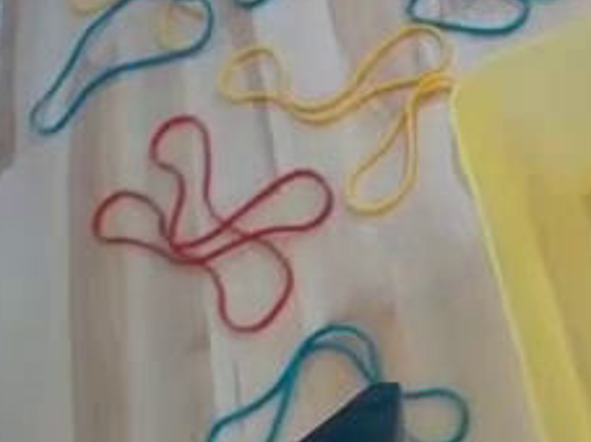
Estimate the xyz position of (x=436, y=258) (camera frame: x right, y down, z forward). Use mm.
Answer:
(60, 16, 354)

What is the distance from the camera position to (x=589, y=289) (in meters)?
0.311

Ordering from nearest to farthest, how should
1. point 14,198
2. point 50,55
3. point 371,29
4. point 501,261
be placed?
point 501,261 < point 371,29 < point 14,198 < point 50,55

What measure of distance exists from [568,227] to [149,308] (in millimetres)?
203

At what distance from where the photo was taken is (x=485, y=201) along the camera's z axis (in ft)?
0.930

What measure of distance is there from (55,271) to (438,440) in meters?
0.239

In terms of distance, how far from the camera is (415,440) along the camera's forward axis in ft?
1.042

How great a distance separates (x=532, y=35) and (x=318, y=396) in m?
0.192

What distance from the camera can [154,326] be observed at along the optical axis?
414 millimetres

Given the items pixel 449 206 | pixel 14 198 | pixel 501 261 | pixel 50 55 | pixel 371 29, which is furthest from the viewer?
pixel 50 55

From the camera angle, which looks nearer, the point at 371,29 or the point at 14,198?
the point at 371,29

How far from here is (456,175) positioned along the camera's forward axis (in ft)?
1.214

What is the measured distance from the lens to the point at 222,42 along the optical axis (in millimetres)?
495

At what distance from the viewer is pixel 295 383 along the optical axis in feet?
1.174

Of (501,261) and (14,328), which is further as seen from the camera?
(14,328)

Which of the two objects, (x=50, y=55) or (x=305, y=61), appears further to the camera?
(x=50, y=55)

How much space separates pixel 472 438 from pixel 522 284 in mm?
65

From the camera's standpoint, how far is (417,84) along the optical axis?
408 mm

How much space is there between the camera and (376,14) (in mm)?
446

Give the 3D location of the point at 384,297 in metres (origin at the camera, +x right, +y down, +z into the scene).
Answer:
(0.038, 0.032, 0.357)

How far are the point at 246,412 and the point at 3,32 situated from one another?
14.10 inches

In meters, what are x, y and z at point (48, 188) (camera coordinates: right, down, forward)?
(-0.133, -0.017, 0.504)

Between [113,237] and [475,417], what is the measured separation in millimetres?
226
